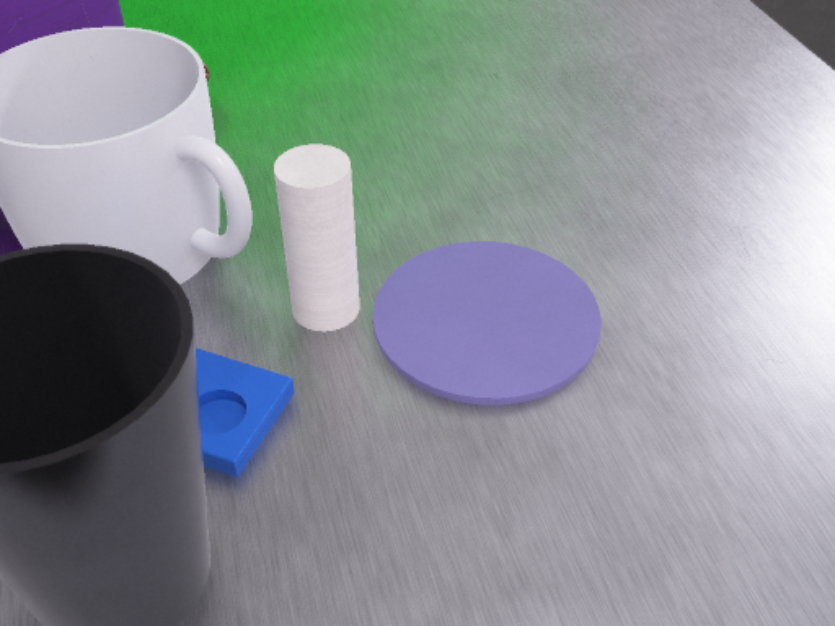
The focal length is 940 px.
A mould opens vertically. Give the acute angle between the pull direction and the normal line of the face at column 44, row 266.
83°.
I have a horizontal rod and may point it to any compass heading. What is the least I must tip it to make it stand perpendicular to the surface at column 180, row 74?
1°.
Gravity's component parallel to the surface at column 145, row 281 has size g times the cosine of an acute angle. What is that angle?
7°.
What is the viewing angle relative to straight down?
47°.
